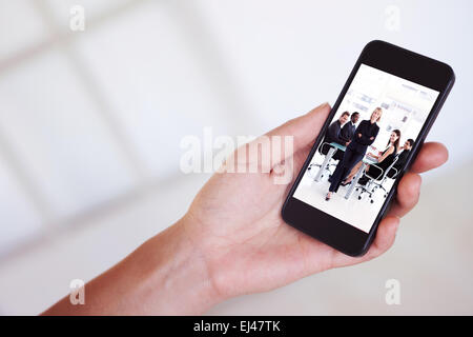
1. Judge whether the black smartphone near <366, 145> lies more than 700mm away from the camera. Write 1 for yes and 0 for no.
0
2. Where along the depth axis is the spot at pixel <1, 281>, counting from the camera? [mm] Number only.
540
3. Camera-to-spot at pixel <75, 276> range? [mm] Number only.
532
4. how far away is the black smartphone near <366, 145> from the spot at pixel <326, 52>
[mm] Number only.
134
5. How much is the distance from the spot at pixel <213, 231> to the spot at pixel <75, 276>? [mm] Number only.
152
6. Say the depth of the spot at pixel <326, 52>. [mm] Number only.
523
